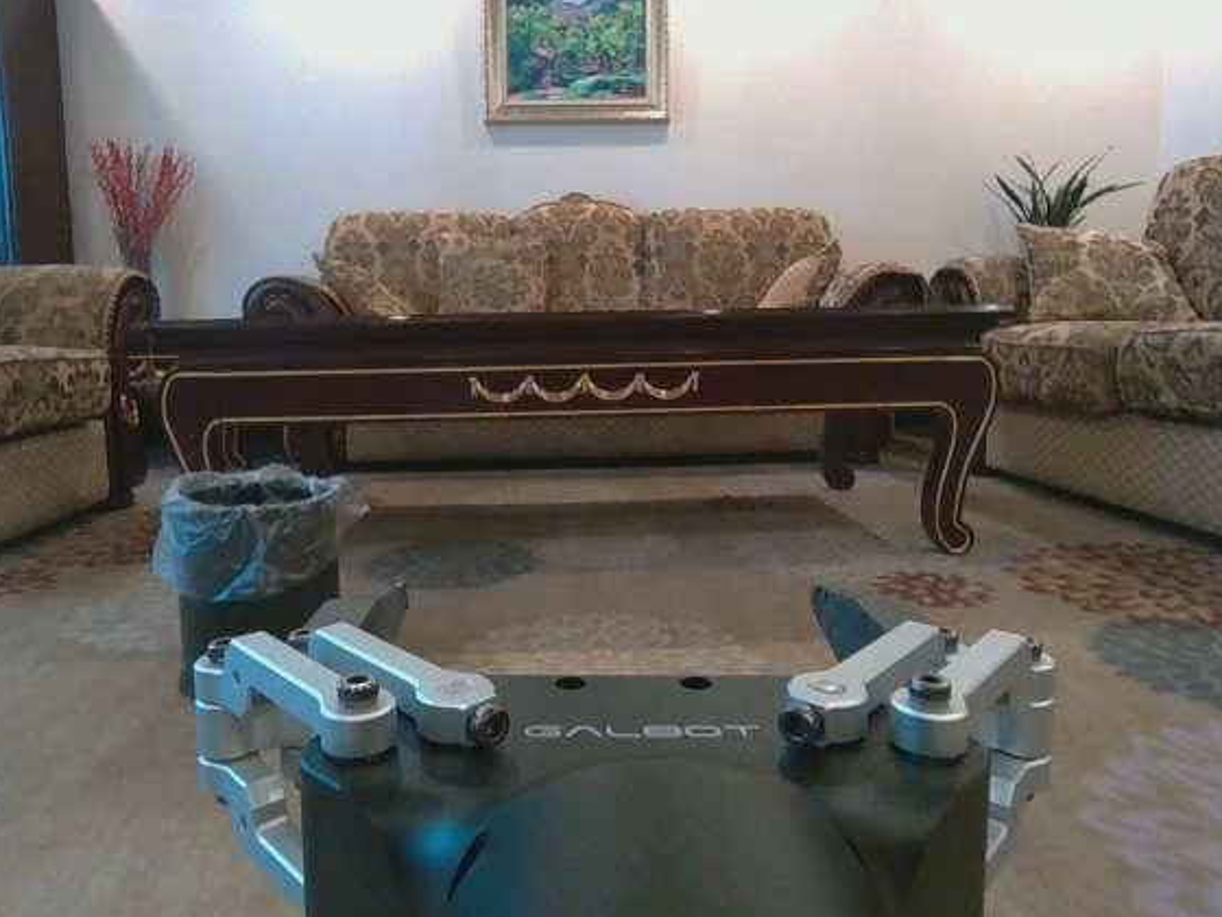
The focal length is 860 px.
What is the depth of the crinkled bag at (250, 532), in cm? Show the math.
True size ~ 26.0 cm
Edge pixels: (158, 542), (353, 523)
Size in the image = sqrt((353 - 158)**2 + (542 - 523)**2) = 196 px
Distance = focal length * true size / size in the image = 860 * 26.0 / 196 = 114.1 cm
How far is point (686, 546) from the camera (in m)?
1.858
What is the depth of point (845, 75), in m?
3.697
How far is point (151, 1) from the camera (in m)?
3.576
